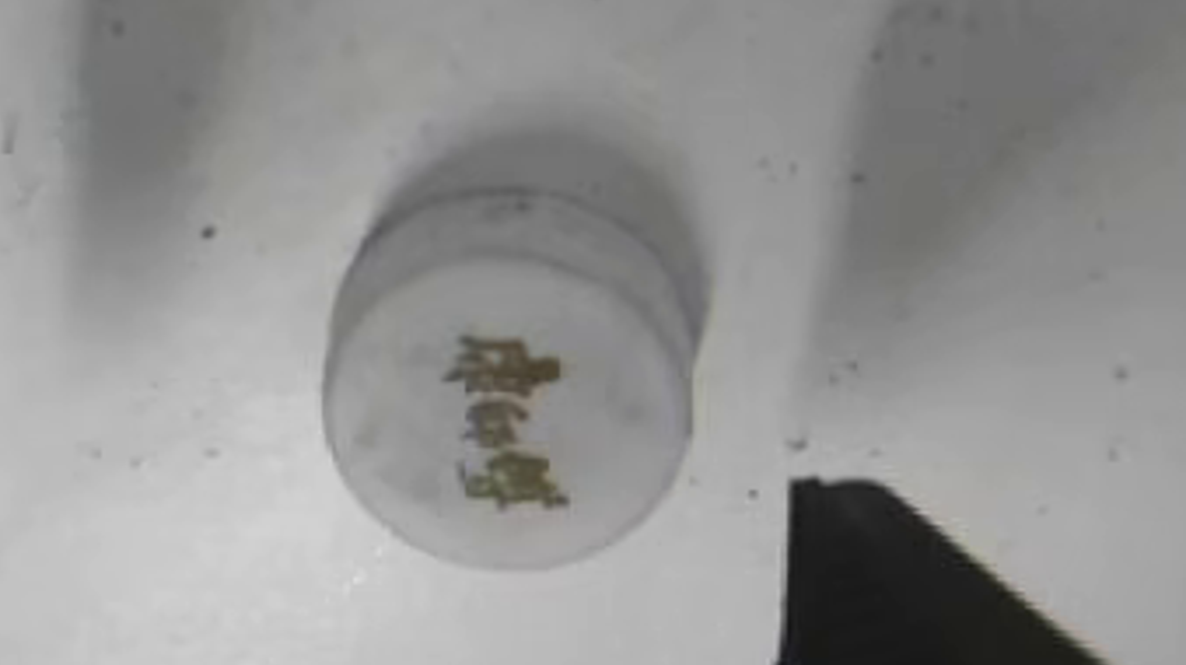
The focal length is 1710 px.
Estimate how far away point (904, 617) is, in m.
0.097
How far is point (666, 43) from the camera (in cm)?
12.8
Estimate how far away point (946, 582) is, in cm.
10.0
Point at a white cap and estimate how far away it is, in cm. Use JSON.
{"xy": [509, 365], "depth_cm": 12.9}
